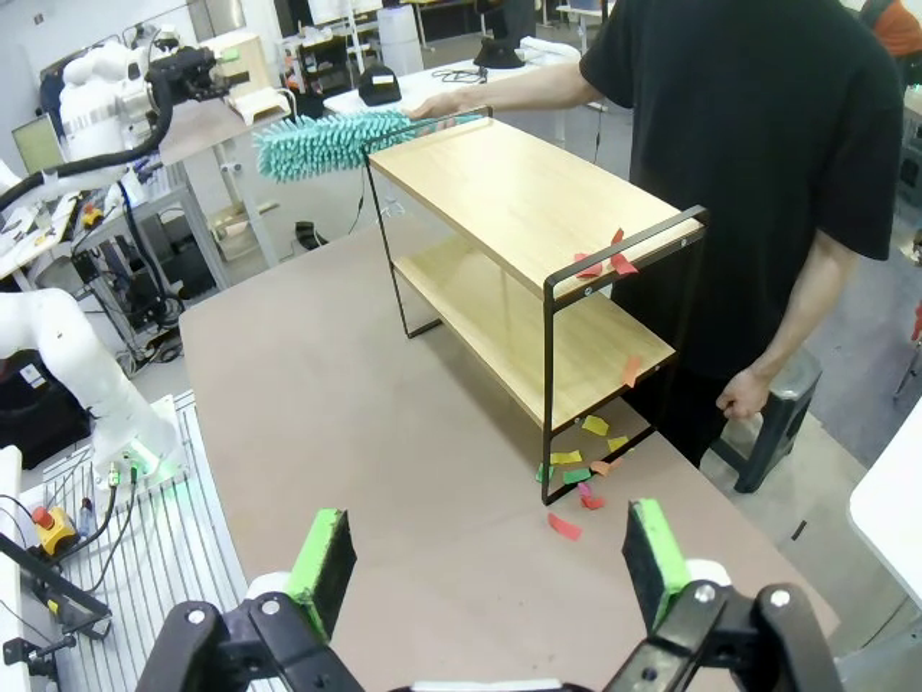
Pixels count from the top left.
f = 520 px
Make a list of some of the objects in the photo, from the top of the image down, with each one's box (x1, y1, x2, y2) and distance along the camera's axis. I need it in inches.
black cap: [357, 65, 402, 107]; 70.2 in
wooden two-tier shelf: [366, 117, 706, 505]; 17.6 in
red paper scrap: [611, 254, 638, 275]; 17.0 in
gray plastic stool: [712, 349, 821, 493]; 48.8 in
red paper scrap: [622, 355, 641, 388]; 23.6 in
yellow paper scrap: [582, 415, 609, 437]; 28.8 in
green paper scrap: [563, 469, 592, 484]; 26.7 in
red paper scrap: [547, 512, 582, 541]; 24.7 in

